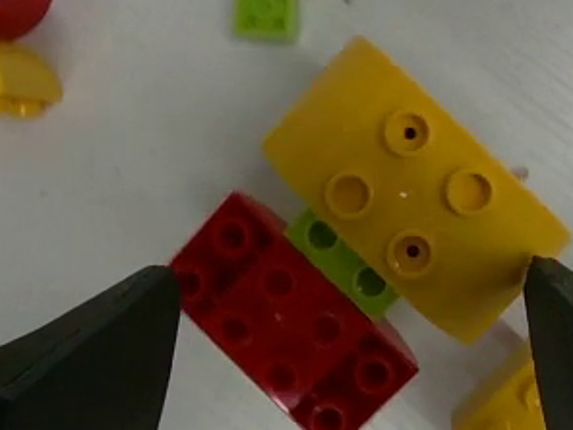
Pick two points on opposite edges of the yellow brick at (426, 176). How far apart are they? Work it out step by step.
Real size ≈ 3.1 cm
Edges: (357, 250), (467, 134)
Size in the image = √((467 - 357)² + (250 - 134)²) = 160 px
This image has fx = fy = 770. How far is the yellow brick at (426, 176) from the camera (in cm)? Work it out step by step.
Depth = focal length × real size / size in the image = 770 × 3.1 / 160 = 14.9 cm
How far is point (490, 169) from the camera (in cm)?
14.6
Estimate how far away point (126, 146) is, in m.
0.229
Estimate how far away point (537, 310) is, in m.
0.140
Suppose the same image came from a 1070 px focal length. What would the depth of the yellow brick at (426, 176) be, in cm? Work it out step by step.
Depth = focal length × real size / size in the image = 1070 × 3.1 / 160 = 20.7 cm
